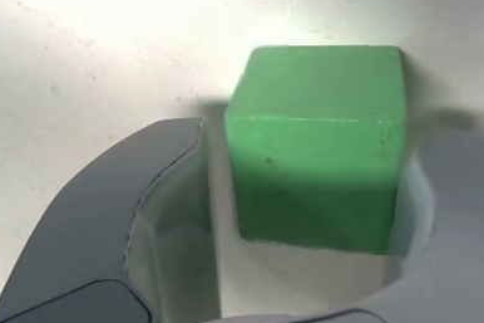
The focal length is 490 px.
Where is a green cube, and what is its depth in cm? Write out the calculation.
Pixel: (315, 117)
Opposite edges: (228, 150), (401, 150)
Apparent size = 401 − 228 = 173 px
Physical size ≈ 3.7 cm
Distance = focal length × physical size / apparent size = 490 × 3.7 / 173 = 10.5 cm
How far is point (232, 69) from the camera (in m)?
0.15
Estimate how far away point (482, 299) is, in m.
0.06
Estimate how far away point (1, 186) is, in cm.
20.8
